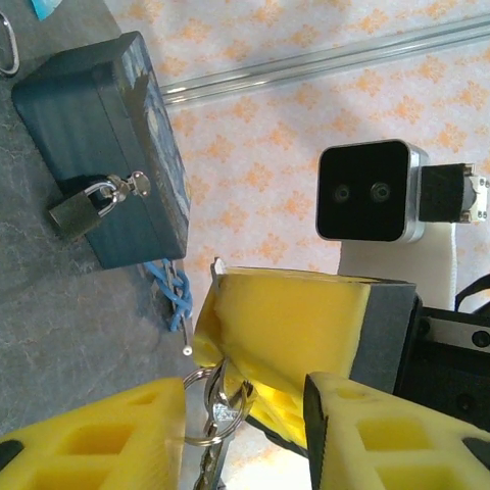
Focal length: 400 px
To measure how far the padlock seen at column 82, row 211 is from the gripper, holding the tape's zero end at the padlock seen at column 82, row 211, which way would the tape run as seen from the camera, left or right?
right

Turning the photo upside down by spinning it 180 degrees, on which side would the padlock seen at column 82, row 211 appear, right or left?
right

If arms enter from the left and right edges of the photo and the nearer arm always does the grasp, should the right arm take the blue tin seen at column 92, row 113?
no

